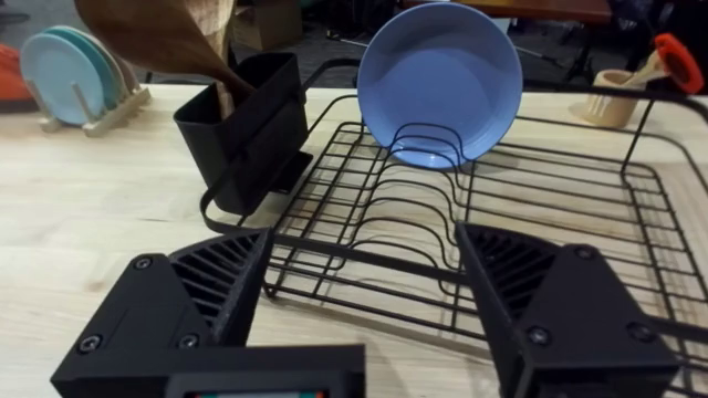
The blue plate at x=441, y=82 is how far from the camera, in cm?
45.3 cm
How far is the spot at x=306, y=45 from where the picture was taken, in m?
3.259 m
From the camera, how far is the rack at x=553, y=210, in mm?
425 mm
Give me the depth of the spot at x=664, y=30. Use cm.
199.8 cm
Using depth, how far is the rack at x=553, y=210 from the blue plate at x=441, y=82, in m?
0.183 m
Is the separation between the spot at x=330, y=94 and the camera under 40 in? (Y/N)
Y
